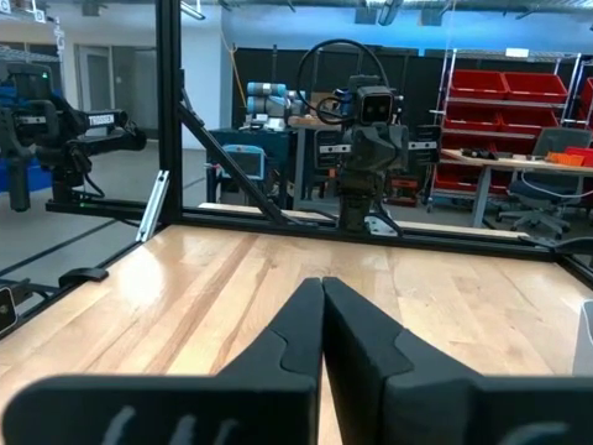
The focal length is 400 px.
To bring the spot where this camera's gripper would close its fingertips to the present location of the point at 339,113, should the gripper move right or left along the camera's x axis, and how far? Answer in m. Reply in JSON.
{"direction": "right", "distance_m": 0.060}

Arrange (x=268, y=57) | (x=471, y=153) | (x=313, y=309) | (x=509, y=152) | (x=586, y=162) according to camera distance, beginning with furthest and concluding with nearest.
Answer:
(x=268, y=57) → (x=509, y=152) → (x=471, y=153) → (x=586, y=162) → (x=313, y=309)

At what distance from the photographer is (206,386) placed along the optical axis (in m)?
0.035

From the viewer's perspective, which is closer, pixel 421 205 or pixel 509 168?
pixel 509 168

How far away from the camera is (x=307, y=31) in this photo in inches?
194.77

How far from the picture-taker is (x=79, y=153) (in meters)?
0.745

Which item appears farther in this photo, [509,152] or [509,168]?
[509,152]

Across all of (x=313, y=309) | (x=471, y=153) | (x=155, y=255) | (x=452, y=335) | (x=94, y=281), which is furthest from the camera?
(x=471, y=153)

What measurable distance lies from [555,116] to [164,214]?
3941 millimetres

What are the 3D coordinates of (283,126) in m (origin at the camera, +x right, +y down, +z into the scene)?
(-0.099, -0.694, 2.902)

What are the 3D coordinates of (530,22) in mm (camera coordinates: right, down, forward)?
(2663, -2275, 4647)

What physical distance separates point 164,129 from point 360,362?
0.746 m

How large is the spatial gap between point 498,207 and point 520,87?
1088 mm

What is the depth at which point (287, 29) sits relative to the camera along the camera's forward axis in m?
4.955

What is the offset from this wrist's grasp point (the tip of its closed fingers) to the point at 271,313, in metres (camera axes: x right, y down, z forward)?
(-0.037, 0.090, 0.371)

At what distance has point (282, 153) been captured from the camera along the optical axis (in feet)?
9.214

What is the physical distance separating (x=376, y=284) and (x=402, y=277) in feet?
0.182

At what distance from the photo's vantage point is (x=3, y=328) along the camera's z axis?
0.386 meters

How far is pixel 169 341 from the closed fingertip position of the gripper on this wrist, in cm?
34.6

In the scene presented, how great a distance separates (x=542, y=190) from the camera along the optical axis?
353.0 centimetres

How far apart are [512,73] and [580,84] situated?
64.4cm

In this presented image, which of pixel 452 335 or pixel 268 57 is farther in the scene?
pixel 268 57

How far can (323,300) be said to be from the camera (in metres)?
0.089

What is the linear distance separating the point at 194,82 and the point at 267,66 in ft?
3.791

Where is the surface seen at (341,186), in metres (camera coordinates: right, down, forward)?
(0.079, -0.065, 0.716)

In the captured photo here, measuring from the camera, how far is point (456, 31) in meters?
4.747

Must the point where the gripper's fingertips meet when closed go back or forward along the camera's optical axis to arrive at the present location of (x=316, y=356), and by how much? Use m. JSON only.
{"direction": "back", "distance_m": 0.045}
